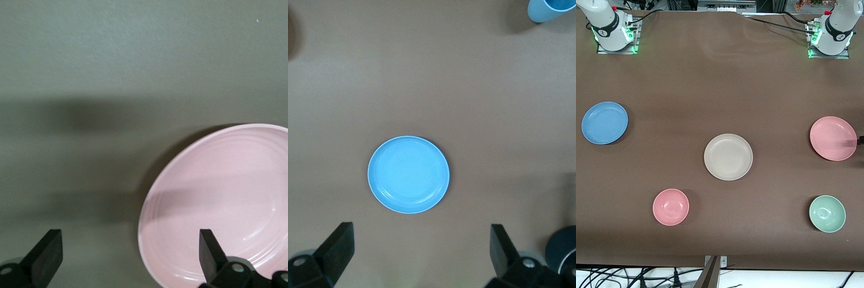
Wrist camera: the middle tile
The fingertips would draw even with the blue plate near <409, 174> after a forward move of 410 millimetres.
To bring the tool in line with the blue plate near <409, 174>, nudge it left.
